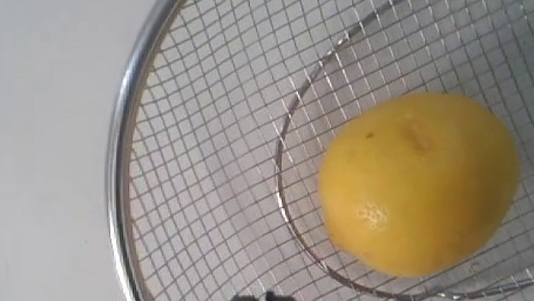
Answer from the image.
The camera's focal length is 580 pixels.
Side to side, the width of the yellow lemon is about 0.060 meters.
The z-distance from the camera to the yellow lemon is 0.164 meters.
